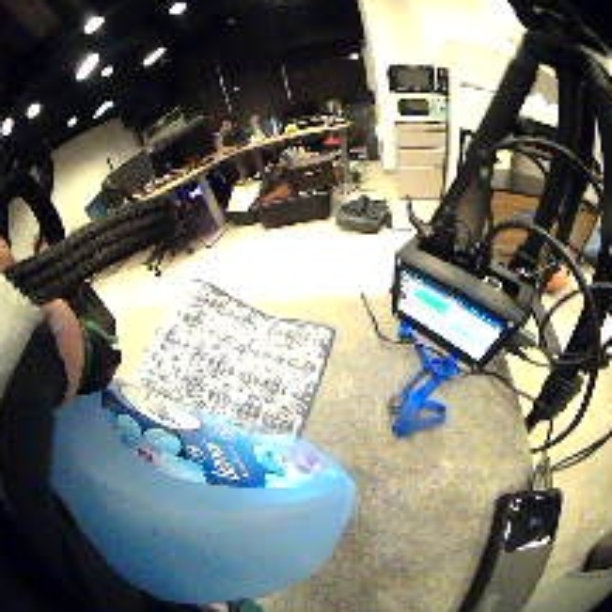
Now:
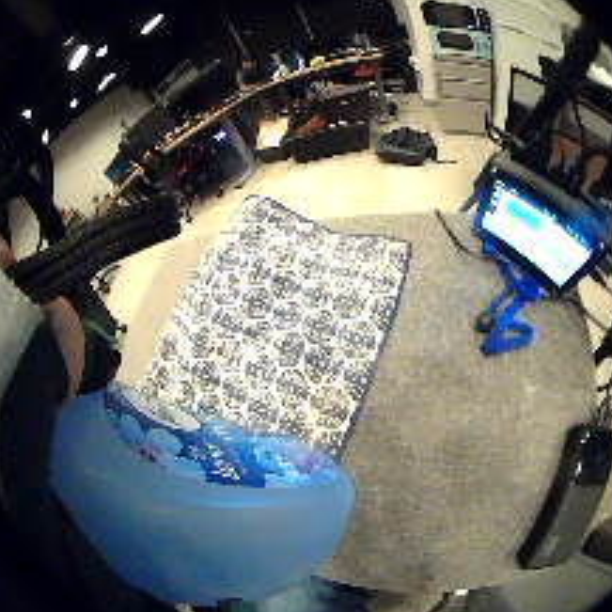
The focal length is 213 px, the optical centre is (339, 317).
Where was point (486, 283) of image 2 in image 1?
[401, 366]
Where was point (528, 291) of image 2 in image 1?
[444, 370]
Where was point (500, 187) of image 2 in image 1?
[406, 277]
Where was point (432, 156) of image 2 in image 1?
[388, 224]
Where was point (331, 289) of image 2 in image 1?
[259, 373]
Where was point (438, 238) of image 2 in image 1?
[361, 323]
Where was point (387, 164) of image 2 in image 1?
[346, 233]
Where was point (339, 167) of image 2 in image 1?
[301, 235]
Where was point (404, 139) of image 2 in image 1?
[362, 209]
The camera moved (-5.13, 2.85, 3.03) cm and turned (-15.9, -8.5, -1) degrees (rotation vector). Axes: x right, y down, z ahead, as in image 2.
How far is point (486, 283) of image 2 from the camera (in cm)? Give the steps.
Same point in image 1: (401, 366)
Lens distortion: too large to triangulate
Estimated depth ≈ 20.4 cm
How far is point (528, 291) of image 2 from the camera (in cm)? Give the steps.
Same point in image 1: (444, 370)
Lens distortion: too large to triangulate
Estimated depth ≈ 17.5 cm
